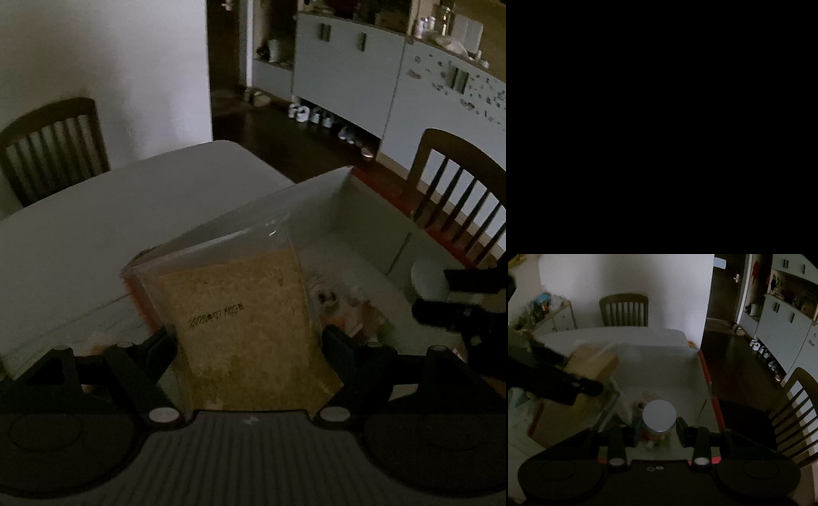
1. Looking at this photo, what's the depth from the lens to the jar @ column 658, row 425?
Around 143 mm
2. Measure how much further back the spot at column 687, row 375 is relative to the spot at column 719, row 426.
Around 153 mm
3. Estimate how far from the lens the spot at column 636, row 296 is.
Around 994 mm
